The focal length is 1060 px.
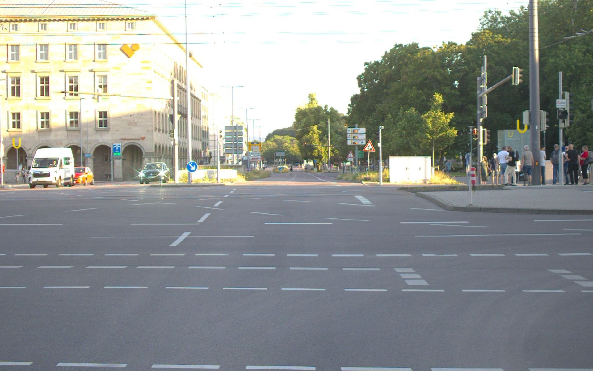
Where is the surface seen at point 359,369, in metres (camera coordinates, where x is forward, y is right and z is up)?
(7.99, 0.49, -1.41)

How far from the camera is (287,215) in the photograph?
25411mm

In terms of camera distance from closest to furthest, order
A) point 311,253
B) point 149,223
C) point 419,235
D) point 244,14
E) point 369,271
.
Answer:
point 369,271 < point 311,253 < point 419,235 < point 149,223 < point 244,14

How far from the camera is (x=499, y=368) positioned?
26.5 ft

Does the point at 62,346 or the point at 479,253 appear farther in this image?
the point at 479,253

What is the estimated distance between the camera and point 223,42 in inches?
1520

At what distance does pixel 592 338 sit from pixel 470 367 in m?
1.92

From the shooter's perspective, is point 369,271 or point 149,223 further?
point 149,223

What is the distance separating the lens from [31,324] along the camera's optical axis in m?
9.71

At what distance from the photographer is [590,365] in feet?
26.9

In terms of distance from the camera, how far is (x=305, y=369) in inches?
310

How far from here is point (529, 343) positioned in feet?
30.0

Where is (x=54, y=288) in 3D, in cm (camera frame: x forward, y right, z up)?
(1232, -280, -123)

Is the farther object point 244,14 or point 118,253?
point 244,14

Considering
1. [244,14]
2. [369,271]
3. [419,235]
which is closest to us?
[369,271]

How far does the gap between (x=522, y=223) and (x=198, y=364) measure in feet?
50.2

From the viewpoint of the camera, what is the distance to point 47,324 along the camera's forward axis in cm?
980

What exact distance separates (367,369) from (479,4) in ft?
98.7

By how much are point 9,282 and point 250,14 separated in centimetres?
2709

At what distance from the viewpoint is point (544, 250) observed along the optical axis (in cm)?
1701

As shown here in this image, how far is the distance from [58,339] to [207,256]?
725cm

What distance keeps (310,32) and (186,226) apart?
15.3 metres

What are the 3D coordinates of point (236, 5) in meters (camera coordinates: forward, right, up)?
(35.64, -1.95, 5.90)
